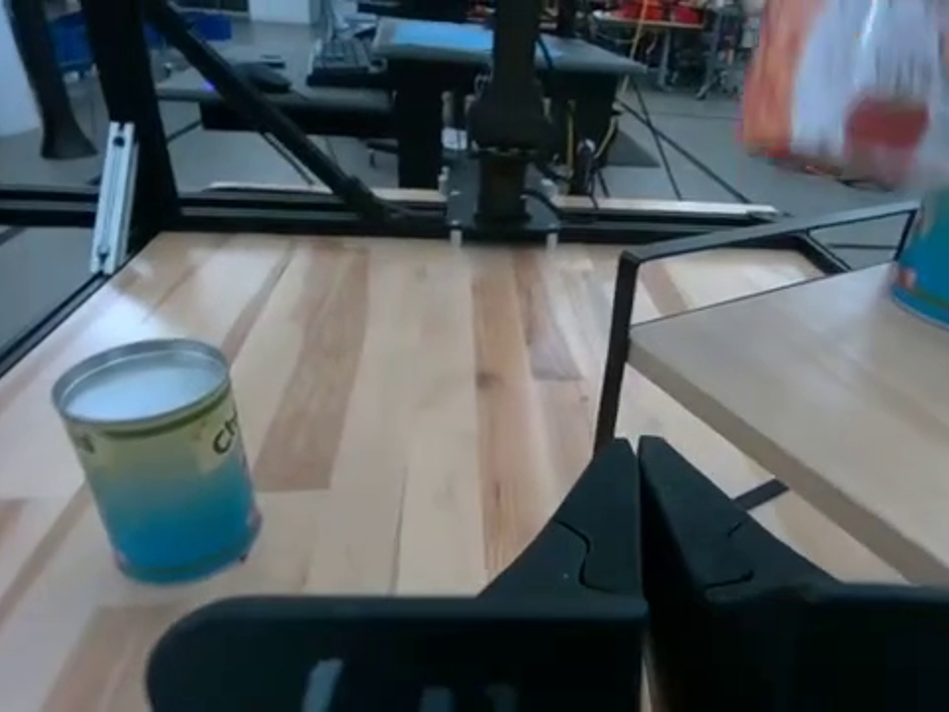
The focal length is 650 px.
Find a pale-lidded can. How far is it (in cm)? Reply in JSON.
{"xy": [143, 396], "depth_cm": 27.2}
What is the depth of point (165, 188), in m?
0.65
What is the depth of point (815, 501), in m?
0.19
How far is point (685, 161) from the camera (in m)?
3.75
